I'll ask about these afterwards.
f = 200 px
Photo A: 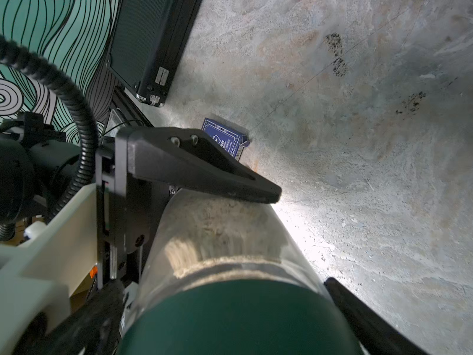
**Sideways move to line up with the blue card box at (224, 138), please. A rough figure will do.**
1 centimeter right

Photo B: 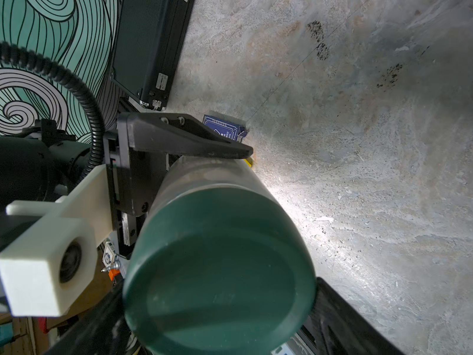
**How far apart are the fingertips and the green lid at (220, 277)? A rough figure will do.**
3 centimeters

